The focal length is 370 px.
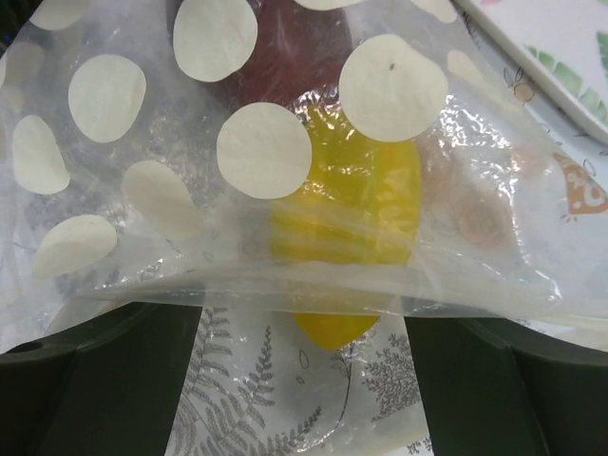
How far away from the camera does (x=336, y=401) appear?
0.17 metres

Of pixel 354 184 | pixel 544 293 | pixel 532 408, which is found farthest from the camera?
pixel 544 293

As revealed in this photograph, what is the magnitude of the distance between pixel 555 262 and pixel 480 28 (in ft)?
0.43

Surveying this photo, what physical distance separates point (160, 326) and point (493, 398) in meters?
0.09

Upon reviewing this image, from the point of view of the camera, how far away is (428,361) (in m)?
0.12

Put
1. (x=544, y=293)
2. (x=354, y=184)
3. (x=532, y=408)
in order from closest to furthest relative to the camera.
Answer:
(x=532, y=408)
(x=354, y=184)
(x=544, y=293)

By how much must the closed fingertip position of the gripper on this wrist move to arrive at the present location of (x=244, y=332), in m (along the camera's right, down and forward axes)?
(-0.027, 0.029, 0.028)

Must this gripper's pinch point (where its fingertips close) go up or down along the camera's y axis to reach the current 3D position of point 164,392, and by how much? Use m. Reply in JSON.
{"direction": "down", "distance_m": 0.029}

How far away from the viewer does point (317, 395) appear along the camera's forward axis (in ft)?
0.56

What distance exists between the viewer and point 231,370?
0.571ft

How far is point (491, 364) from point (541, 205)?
0.13 metres

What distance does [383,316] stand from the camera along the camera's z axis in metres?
0.18

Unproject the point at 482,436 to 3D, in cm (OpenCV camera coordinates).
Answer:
(3.9, 4.5, 8.2)

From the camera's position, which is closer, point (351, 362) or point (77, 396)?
point (77, 396)

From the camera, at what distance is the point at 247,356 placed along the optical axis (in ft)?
0.57

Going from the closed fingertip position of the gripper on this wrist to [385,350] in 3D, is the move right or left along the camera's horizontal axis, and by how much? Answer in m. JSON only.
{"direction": "right", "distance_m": 0.039}

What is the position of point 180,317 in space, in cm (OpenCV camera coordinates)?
(-4.1, 2.8, 12.4)

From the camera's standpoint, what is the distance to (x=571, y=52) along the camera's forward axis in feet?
0.63

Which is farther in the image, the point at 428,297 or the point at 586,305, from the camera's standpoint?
the point at 586,305

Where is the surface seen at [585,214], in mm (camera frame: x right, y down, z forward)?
(135, -9, 177)

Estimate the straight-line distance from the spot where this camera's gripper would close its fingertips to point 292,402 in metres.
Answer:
0.06

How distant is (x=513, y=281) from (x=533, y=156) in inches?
2.44

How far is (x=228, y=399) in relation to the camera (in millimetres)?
172

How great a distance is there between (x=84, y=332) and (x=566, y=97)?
9.06 inches

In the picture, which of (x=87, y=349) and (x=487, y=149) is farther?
(x=487, y=149)

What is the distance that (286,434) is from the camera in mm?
168

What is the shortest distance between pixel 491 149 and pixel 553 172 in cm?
3.4
